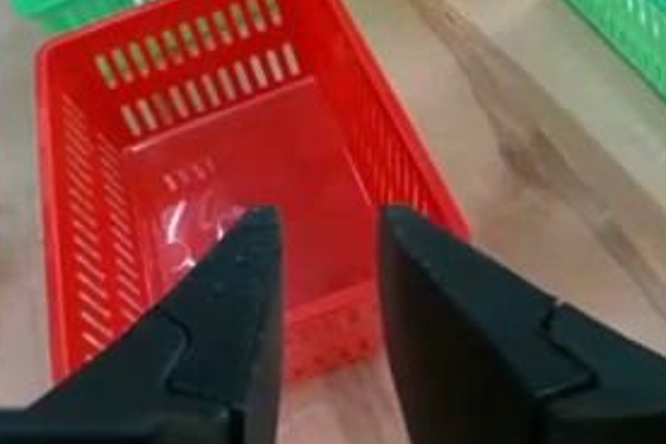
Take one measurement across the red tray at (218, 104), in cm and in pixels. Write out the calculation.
Physical span ~ 11.4 cm
Opposite edges: (46, 260), (409, 121)
Apparent span = sqrt((409 - 46)**2 + (260 - 121)**2) = 389 px
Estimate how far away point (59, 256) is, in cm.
23.1
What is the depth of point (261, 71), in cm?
32.5
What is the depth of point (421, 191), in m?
0.221
